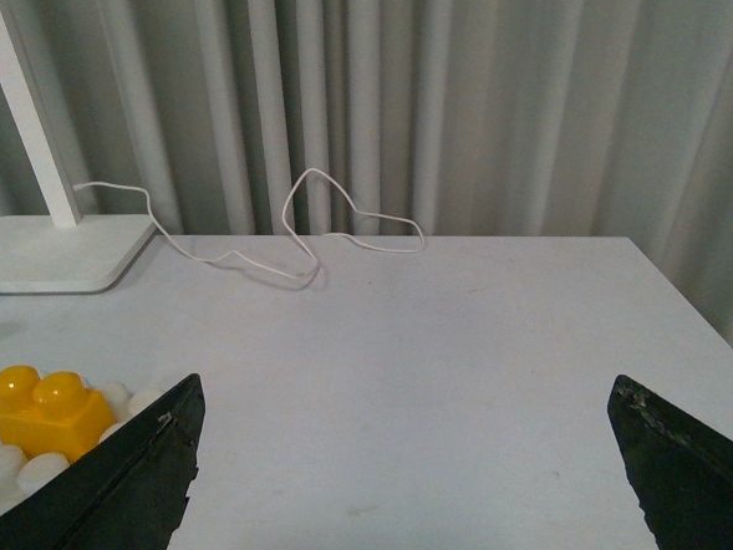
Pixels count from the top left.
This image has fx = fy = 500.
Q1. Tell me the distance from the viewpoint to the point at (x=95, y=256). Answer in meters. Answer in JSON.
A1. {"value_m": 0.529}

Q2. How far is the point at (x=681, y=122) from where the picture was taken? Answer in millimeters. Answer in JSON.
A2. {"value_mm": 543}

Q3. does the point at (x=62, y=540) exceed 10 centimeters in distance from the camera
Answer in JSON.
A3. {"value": false}

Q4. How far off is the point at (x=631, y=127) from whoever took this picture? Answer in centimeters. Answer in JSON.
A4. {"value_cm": 58.6}

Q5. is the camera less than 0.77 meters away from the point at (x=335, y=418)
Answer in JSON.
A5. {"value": true}

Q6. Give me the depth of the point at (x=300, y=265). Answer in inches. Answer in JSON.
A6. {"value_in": 21.3}

